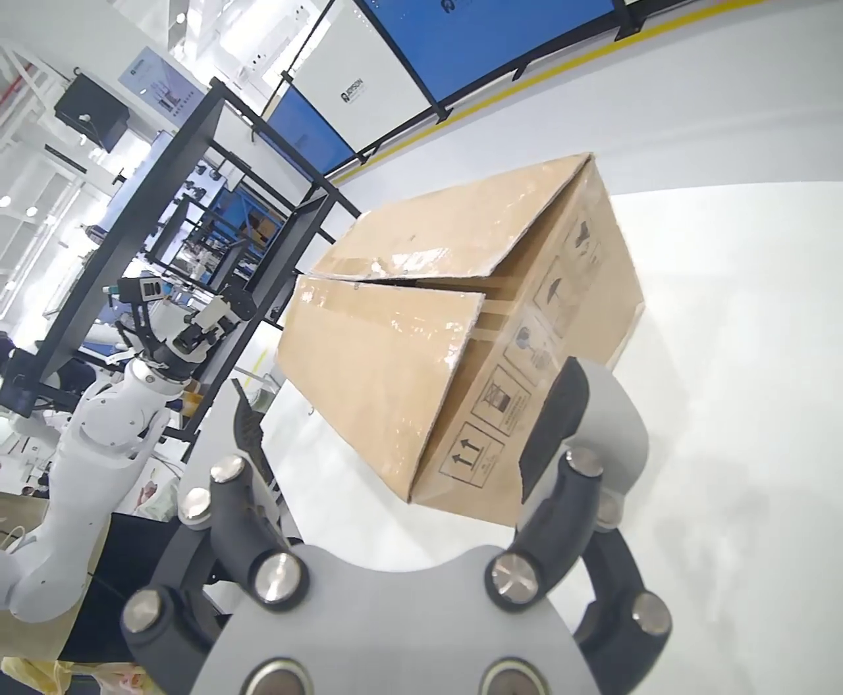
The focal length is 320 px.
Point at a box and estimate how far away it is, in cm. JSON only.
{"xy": [431, 332], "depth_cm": 19.3}
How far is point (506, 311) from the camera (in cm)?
19.0
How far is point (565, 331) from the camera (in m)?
0.22
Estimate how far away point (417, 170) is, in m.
2.46
